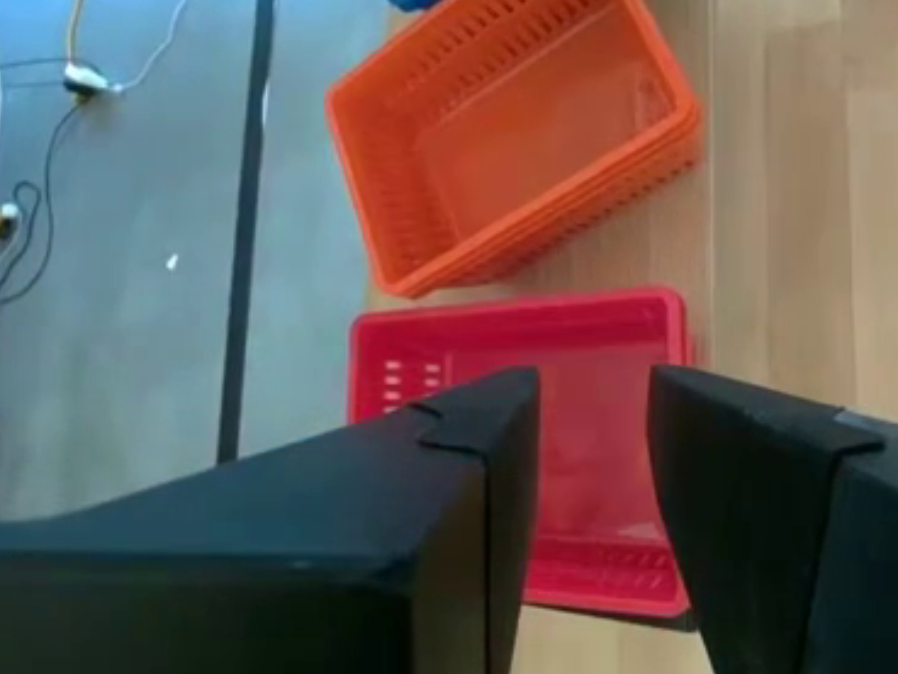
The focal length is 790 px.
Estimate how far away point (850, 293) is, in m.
0.452
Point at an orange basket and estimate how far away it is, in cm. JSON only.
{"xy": [514, 115], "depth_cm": 39.0}
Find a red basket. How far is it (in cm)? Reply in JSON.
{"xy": [592, 339], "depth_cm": 33.7}
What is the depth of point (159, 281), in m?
2.370
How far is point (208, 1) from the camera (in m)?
2.568
